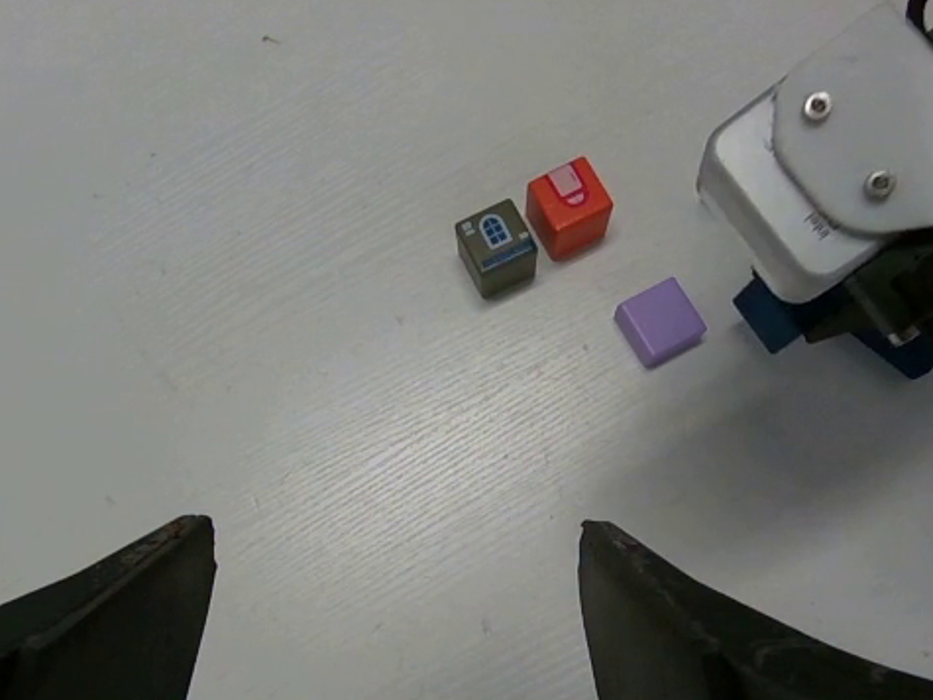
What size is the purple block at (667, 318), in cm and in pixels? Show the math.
Actual span ≈ 3.2 cm
Edges: (628, 340), (692, 305)
Apparent span = √((692 - 628)² + (340 - 305)²) = 73 px
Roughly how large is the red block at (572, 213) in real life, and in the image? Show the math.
Actual span ≈ 4.0 cm
Edges: (552, 173), (589, 247)
Apparent span = √((589 - 552)² + (247 - 173)²) = 83 px
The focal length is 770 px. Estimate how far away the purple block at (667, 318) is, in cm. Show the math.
Distance from the camera = focal length · actual span / apparent span = 770 · 3.2 / 73 = 33.8 cm
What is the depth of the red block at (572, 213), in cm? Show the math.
Distance from the camera = focal length · actual span / apparent span = 770 · 4.0 / 83 = 37.1 cm
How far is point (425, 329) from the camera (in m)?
0.376
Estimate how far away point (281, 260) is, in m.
0.390
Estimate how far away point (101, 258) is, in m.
0.401
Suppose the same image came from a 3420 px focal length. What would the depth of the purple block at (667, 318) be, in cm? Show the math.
Distance from the camera = focal length · actual span / apparent span = 3420 · 3.2 / 73 = 149.9 cm
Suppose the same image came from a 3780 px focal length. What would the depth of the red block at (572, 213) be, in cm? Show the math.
Distance from the camera = focal length · actual span / apparent span = 3780 · 4.0 / 83 = 182.2 cm
